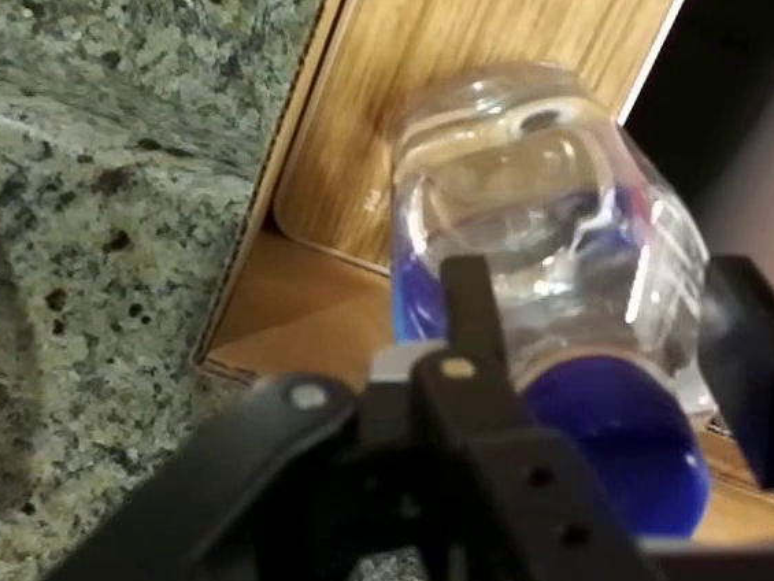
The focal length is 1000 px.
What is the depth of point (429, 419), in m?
0.12
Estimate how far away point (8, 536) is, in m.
0.42
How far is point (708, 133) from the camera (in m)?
0.39
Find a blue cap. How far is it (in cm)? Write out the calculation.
Location: (597, 398)
Opposite edges: (566, 361), (699, 520)
Span in pixels = sqrt((699 - 566)**2 + (520 - 361)**2) = 207 px
True span ~ 3.2 cm
Distance from the camera = focal length * true span / span in pixels = 1000 * 3.2 / 207 = 15.5 cm
